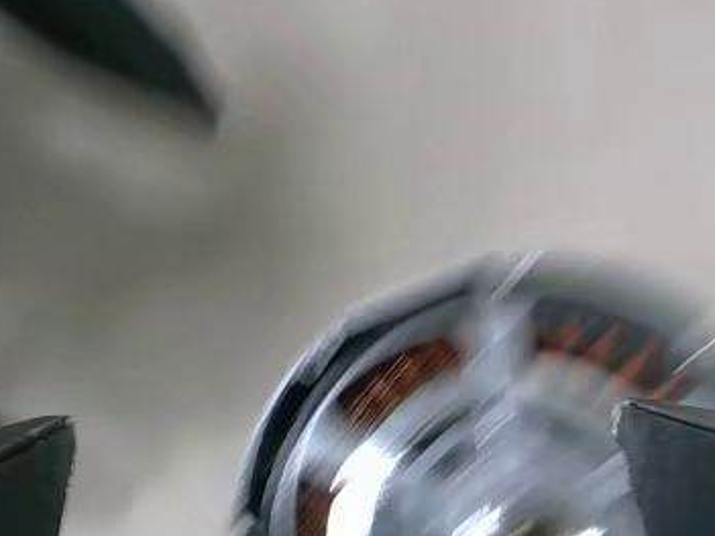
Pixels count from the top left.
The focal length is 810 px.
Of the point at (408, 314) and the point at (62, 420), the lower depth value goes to the point at (62, 420).
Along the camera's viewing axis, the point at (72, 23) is 143 mm out.
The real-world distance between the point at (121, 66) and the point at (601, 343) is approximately 97 mm.
